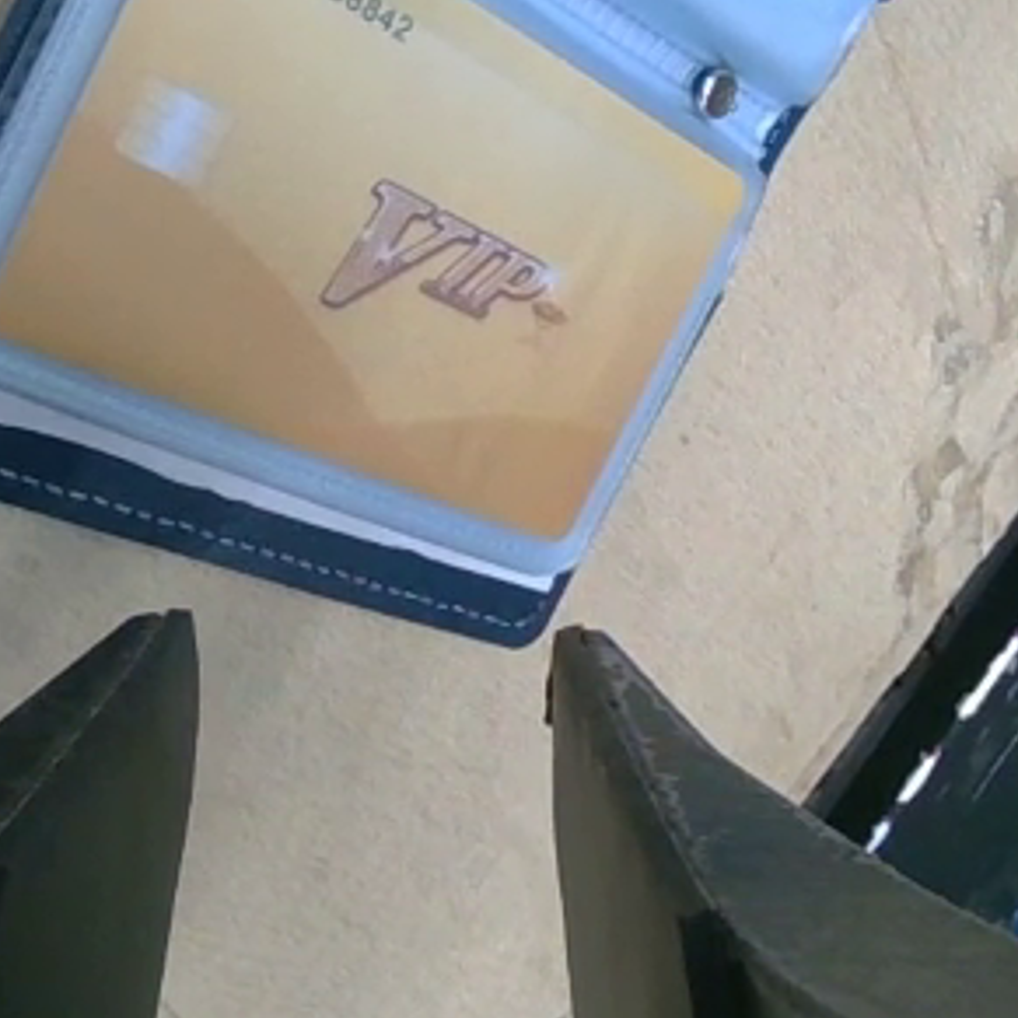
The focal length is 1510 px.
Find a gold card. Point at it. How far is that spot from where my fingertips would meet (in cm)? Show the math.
Where the fingertips would meet: pixel (369, 656), depth ≈ 14.8 cm
Gold card: pixel (369, 236), depth ≈ 16.9 cm
Ahead = object depth − fingertip depth = 16.9 − 14.8 = 2.1 cm
Right of the fingertips ≈ -0.1 cm
Down from the fingertips ≈ -4.4 cm
Total distance = √(ahead² + right² + down²) = √(2.1² + (-0.1)² + (-4.4)²) = 4.9 cm
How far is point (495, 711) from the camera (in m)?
0.220
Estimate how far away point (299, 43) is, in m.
0.157
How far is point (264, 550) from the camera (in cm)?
18.2
